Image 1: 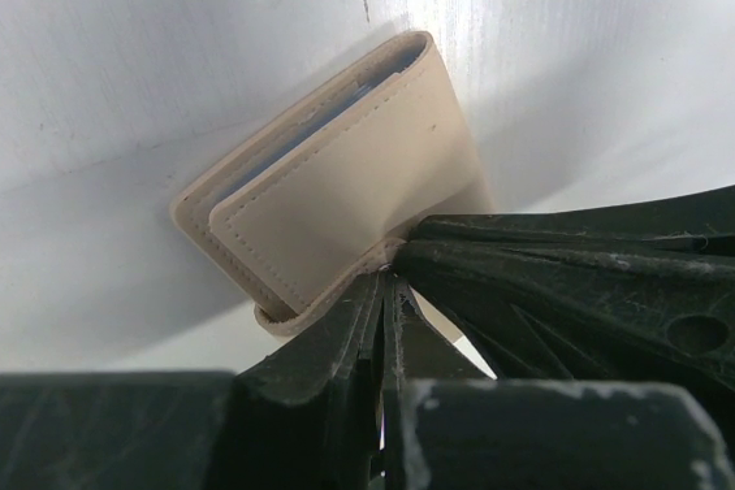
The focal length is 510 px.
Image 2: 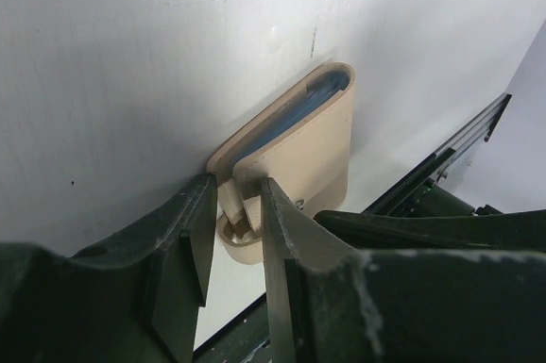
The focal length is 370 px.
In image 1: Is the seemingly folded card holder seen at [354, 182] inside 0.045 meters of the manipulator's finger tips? yes
